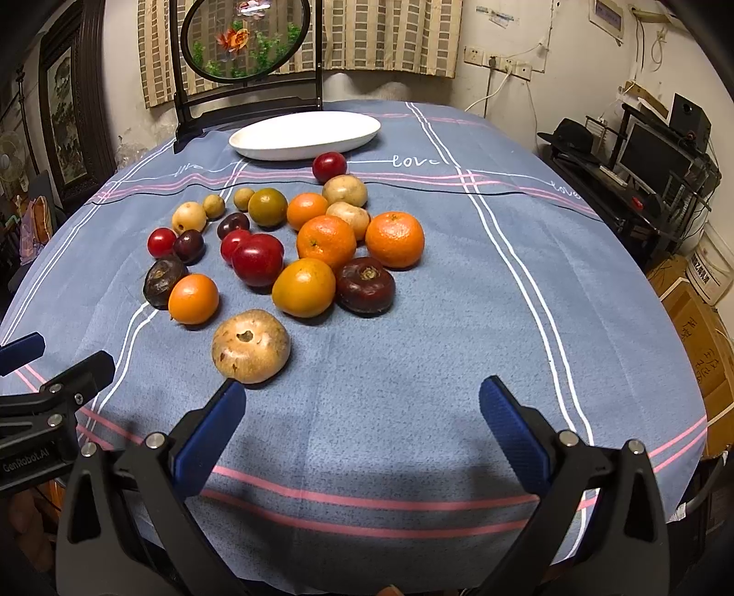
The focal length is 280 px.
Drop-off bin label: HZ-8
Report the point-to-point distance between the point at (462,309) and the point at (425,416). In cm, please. ~8.4 cm.
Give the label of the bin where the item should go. HZ-8
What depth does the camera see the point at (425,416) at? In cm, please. ~14.0 cm.
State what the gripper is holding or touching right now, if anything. The gripper's jaws are open and it isn't holding anything.
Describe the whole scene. A cluster of round fruits in orange, red, tan, green and dark purple sits on a cloth-covered table, with a white oval dish behind them. Open black gripper jaws with blue pads reach in from the near edge. The room behind has a checked curtain, a dark-framed panel on the left and a desk with a monitor on the right.
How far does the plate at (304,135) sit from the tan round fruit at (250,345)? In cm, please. ~44.9 cm.
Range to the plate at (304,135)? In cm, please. ~44.7 cm.
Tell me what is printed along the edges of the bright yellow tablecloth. The tablecloth is blue-grey, not yellow; it has pink and white lines and the word "love".
